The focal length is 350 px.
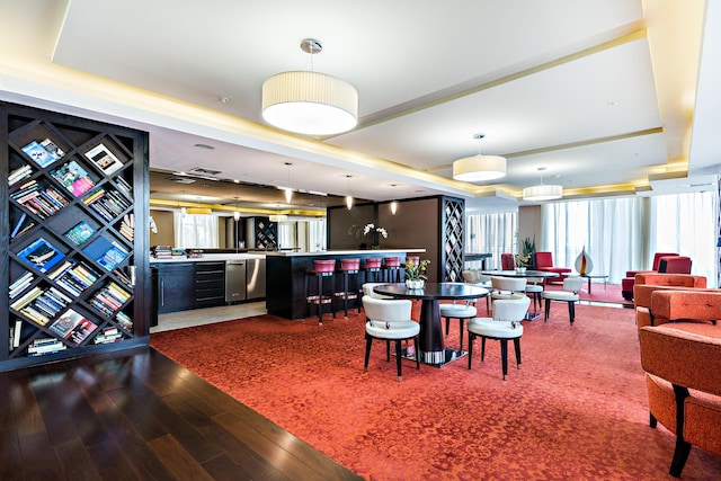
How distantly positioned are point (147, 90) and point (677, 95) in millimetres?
5501

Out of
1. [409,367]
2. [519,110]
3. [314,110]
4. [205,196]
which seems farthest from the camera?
[205,196]

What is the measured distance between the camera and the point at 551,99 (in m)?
3.97

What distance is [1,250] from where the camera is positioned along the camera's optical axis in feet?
10.5

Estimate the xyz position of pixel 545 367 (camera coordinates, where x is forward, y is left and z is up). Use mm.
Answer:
(3678, -1937, -1330)

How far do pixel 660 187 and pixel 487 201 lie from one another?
3.95m

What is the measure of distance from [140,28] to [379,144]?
12.0 ft

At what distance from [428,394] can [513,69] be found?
3.11 metres

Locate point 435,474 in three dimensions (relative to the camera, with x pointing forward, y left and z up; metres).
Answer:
(1.94, -0.41, -1.29)

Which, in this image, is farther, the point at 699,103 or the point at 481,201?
the point at 481,201

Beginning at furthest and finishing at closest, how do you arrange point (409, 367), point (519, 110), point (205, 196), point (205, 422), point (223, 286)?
point (205, 196), point (223, 286), point (519, 110), point (409, 367), point (205, 422)

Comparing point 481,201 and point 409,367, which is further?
point 481,201

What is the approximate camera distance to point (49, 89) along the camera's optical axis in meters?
3.20

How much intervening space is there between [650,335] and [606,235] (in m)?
10.7

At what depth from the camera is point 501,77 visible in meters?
3.55

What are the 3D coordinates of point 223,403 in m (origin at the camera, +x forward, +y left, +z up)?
(2.66, 1.04, -1.24)

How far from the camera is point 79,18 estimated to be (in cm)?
257

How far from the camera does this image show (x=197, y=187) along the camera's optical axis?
844 cm

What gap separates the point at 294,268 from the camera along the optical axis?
19.9 feet

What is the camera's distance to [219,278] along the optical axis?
700 centimetres

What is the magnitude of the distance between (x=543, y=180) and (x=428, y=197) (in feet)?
9.33

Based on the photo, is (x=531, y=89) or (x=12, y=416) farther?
(x=531, y=89)

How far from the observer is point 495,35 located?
8.99 ft
